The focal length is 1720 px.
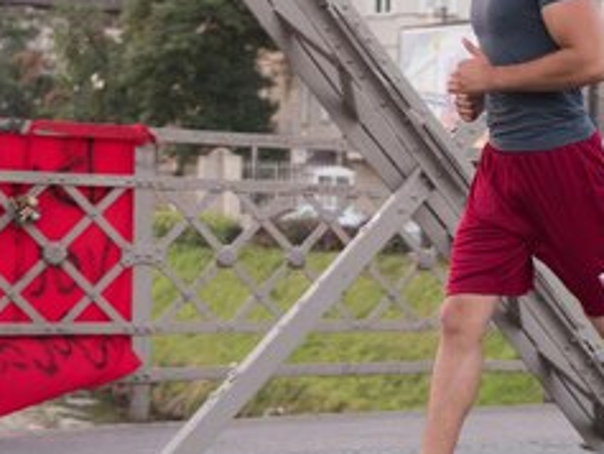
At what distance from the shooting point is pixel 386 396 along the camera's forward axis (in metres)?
15.3

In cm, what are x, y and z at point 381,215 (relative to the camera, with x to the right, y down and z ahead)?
(29, -4, 630)

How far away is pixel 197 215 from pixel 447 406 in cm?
390

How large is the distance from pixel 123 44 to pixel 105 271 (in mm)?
50472

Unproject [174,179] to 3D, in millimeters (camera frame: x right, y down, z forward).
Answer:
(-654, -243, 8918)

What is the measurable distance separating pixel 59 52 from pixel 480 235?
65.5 m

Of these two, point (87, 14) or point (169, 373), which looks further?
point (87, 14)

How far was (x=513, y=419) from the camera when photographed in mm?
9311

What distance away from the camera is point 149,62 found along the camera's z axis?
55552 mm

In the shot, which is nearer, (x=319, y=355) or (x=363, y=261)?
(x=363, y=261)

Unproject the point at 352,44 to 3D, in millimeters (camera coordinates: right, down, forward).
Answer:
(186, -666, 6287)

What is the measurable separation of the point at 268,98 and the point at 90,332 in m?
50.7

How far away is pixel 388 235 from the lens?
20.5 feet

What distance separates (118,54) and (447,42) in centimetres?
1315

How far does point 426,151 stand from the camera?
255 inches

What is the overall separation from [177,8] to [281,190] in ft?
150

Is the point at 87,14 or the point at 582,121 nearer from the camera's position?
the point at 582,121

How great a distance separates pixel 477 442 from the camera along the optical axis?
7979 millimetres

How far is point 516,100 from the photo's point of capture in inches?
230

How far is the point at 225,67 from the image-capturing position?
182ft

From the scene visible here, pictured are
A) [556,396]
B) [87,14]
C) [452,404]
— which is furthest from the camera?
[87,14]

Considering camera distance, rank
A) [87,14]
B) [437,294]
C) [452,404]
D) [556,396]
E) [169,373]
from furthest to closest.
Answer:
[87,14] > [437,294] > [169,373] > [556,396] > [452,404]

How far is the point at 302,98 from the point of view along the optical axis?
74484 mm
